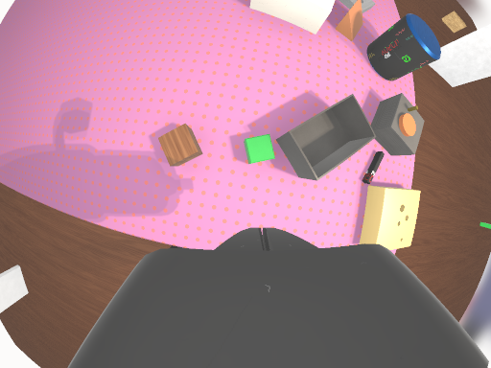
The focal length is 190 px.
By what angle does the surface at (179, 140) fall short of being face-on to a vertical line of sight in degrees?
0 deg
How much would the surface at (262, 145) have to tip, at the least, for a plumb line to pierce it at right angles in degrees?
0 deg
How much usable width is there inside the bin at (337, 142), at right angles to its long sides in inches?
2 inches
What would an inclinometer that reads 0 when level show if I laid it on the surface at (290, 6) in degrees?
90 deg
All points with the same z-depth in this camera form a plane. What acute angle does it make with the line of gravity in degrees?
84 deg
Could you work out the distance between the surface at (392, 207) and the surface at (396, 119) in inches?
5 inches
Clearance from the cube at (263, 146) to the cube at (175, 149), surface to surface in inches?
2 inches
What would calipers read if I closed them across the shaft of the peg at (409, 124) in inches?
1 inch
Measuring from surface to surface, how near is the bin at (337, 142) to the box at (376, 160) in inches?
2 inches
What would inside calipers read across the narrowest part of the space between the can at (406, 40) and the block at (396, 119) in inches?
2 inches
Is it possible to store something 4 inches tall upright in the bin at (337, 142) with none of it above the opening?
nope
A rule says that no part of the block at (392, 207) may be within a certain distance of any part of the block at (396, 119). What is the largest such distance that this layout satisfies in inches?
2 inches
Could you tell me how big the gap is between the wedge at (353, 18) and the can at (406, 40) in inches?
1 inch
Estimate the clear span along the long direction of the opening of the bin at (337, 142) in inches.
3 inches
